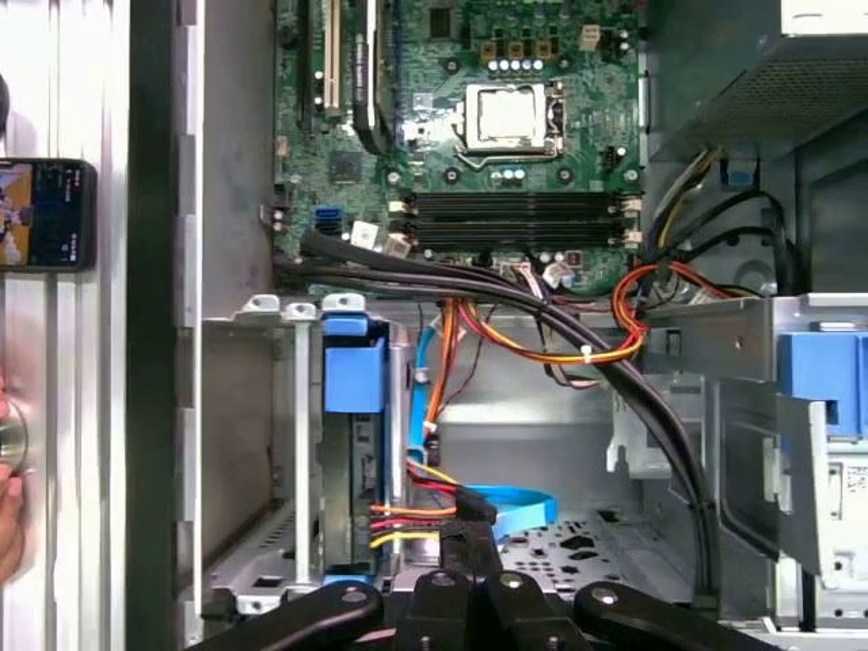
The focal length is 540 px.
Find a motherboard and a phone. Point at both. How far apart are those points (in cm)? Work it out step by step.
Motherboard: pixel (465, 132), depth ~ 35.6 cm
Phone: pixel (46, 193), depth ~ 37.4 cm
Offset in the image plane ~ 29.6 cm
Depth offset = 37.4 - 35.6 = 1.8 cm
Distance = sqrt(offset in the image plane**2 + depth offset**2) = sqrt(29.6**2 + 1.8**2) = 29.7 cm
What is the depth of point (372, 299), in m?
0.37
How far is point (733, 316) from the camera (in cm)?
23.9
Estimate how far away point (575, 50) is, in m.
0.36
